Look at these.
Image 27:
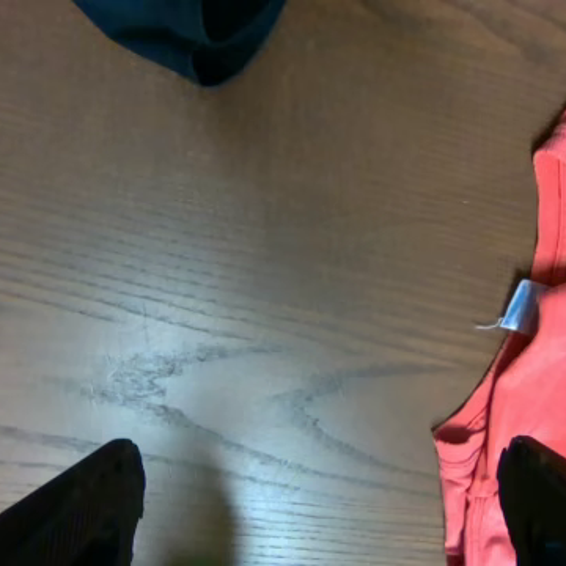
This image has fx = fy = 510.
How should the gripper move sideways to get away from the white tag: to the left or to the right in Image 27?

left

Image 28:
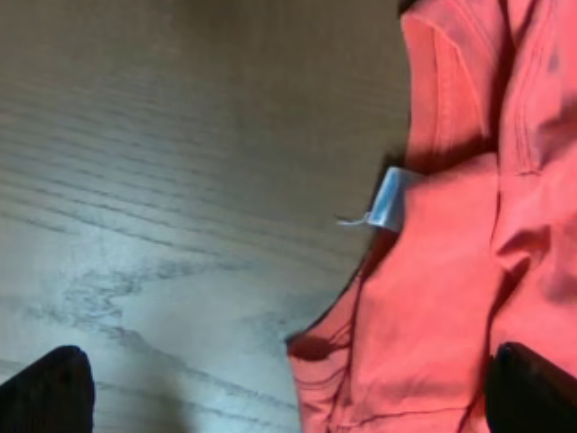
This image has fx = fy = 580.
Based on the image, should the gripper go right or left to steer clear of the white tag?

left

